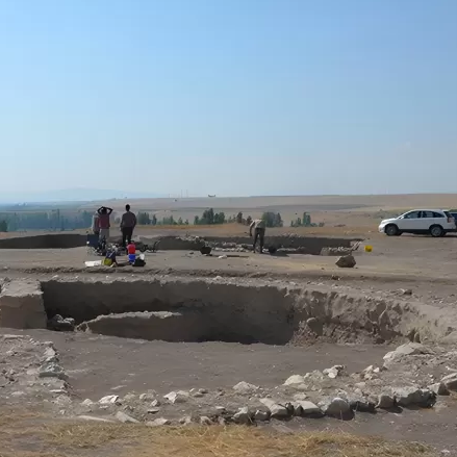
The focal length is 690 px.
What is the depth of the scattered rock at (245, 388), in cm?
663.7
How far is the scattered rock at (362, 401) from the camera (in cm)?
592.2
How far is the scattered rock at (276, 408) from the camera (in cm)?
570.3
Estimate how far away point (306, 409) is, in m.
5.742
